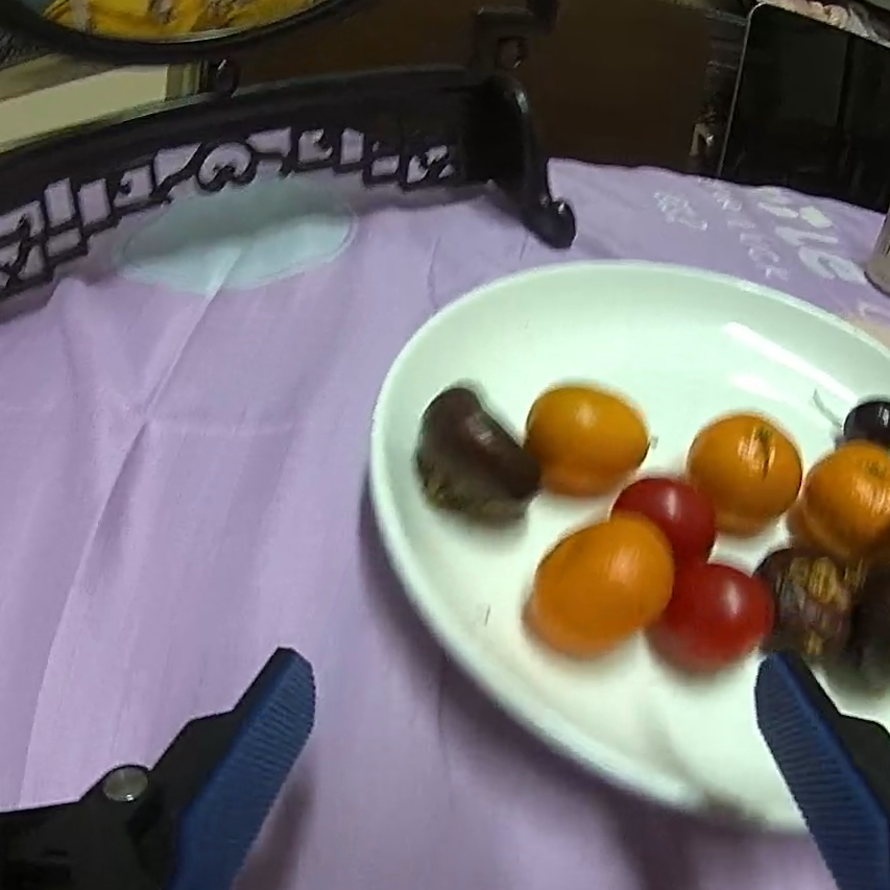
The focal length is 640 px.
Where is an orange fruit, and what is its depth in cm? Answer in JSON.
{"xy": [604, 583], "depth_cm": 15.5}
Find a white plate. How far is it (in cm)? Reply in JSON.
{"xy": [697, 347], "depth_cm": 28.7}
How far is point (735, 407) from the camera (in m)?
0.27
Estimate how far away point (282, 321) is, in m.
0.28
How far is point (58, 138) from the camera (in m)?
0.22
